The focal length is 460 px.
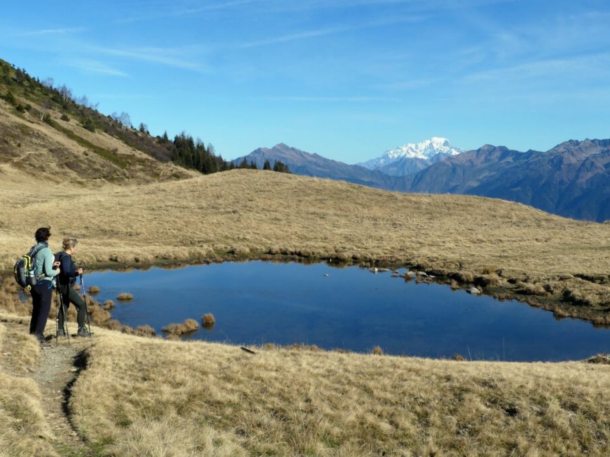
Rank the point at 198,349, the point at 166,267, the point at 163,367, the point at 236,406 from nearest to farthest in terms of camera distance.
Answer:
the point at 236,406 < the point at 163,367 < the point at 198,349 < the point at 166,267

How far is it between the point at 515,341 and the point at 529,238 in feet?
124

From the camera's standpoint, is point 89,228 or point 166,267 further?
point 89,228

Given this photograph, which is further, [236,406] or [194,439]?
[236,406]

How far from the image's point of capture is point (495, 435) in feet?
33.9

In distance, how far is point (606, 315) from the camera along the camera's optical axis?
2852 cm

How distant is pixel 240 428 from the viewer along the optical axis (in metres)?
10.0

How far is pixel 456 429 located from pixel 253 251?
4058cm

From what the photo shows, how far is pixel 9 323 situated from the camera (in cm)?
1617

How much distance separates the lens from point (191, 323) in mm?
25230

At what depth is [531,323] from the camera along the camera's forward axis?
1116 inches

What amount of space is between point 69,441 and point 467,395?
9358 millimetres

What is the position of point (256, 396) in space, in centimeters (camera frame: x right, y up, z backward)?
(-124, -425, -1153)

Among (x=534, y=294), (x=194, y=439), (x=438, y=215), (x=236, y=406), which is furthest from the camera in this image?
(x=438, y=215)

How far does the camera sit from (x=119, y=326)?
23900 millimetres

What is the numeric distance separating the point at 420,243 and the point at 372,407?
4561 cm

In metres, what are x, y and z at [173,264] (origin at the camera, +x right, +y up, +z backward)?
(-12.58, -3.47, -43.55)

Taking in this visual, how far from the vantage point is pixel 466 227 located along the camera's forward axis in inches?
2621

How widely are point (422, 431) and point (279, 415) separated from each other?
3285mm

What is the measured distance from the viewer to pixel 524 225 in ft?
229

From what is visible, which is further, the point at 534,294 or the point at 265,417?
the point at 534,294

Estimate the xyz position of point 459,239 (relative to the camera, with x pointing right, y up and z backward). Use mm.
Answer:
(19160, -1423, -57303)

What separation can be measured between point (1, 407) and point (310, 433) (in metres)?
6.34
